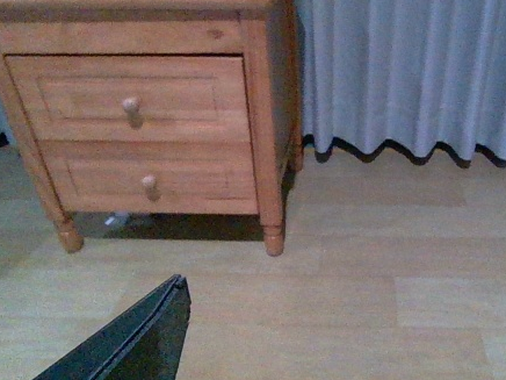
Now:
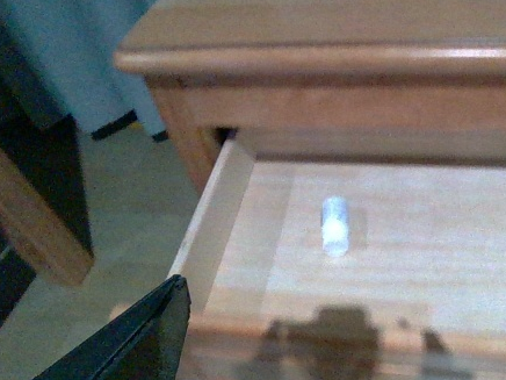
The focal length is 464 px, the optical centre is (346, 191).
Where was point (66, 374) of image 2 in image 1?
on the gripper
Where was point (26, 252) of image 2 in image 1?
out of view
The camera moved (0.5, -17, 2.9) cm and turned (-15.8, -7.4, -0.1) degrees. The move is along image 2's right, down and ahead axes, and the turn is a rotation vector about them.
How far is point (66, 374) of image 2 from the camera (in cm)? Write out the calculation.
Same point in image 1: it moves with the camera, so can't triangulate
Depth by eye ≈ 6.9 cm
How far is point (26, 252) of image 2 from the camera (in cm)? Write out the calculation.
Same point in image 1: out of view, so can't triangulate
Depth by eye ≈ 80.1 cm
